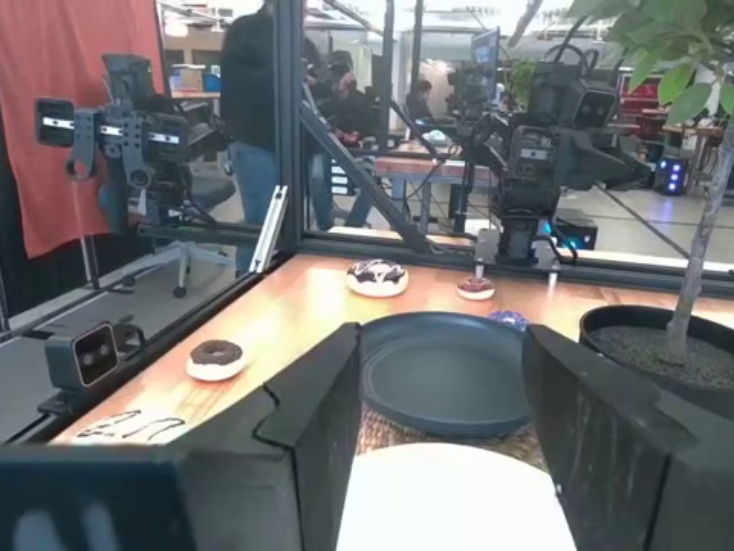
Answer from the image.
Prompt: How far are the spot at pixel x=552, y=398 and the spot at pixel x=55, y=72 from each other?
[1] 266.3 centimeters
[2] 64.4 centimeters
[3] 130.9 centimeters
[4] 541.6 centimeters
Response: 1

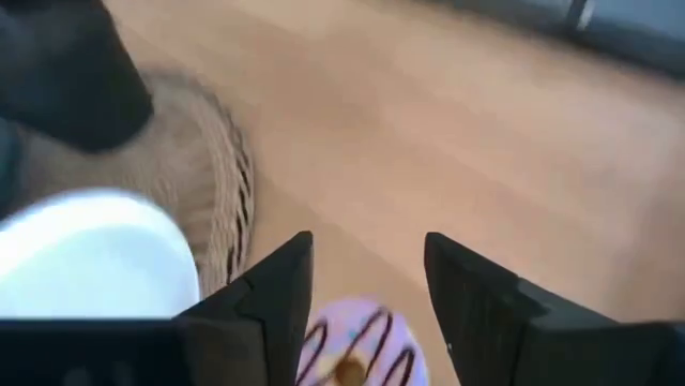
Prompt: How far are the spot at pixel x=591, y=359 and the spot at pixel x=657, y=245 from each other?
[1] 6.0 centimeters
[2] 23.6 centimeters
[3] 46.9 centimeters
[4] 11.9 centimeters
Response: 2

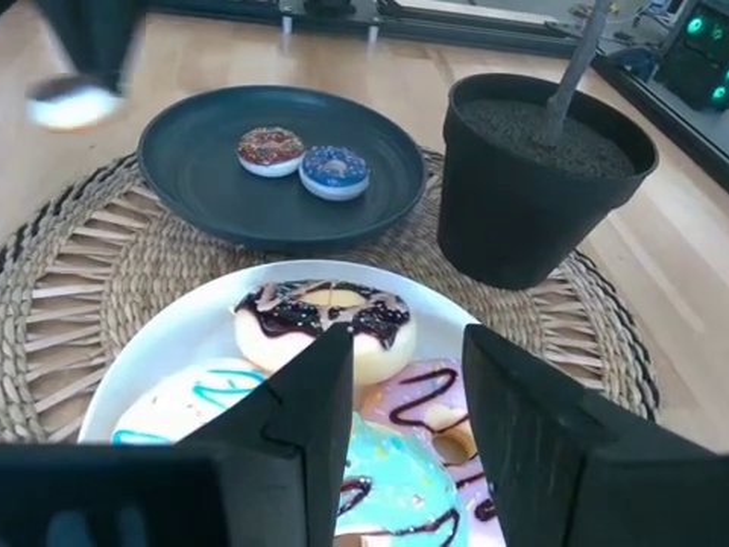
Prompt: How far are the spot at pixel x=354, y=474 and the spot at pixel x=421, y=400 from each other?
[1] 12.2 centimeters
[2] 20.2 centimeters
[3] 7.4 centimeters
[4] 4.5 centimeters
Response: 3

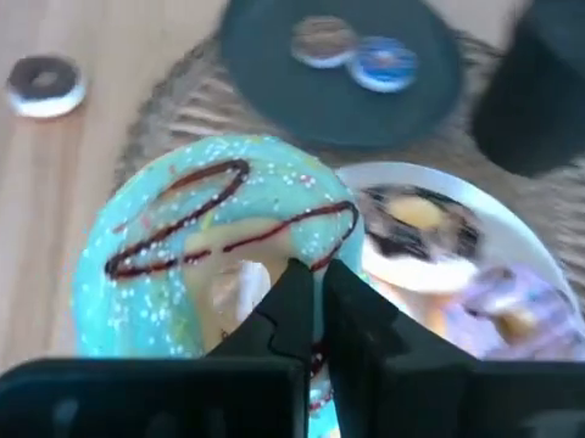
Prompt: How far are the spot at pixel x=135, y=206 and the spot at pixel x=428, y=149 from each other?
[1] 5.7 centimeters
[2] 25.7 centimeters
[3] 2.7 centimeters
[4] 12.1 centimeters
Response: 2

